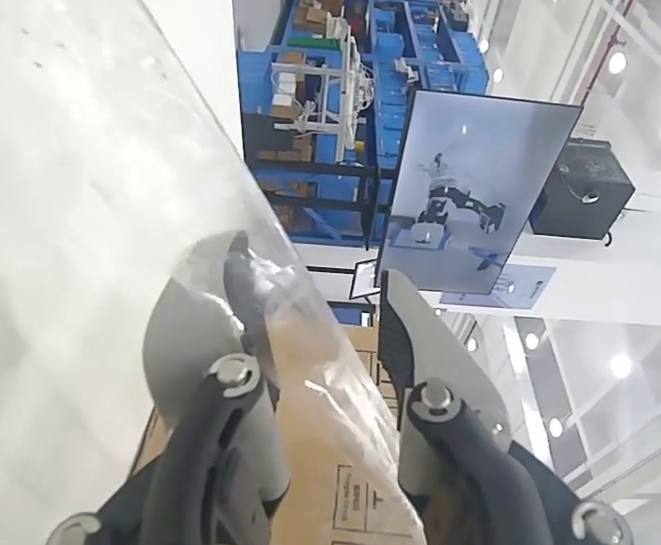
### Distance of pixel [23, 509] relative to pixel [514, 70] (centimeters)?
724.2 cm

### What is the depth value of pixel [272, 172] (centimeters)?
268.9 cm

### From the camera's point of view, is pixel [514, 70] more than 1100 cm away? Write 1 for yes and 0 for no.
0

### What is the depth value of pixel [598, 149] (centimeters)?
339.1 cm

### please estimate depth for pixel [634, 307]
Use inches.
144.0 in

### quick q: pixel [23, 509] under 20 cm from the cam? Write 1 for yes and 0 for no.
1

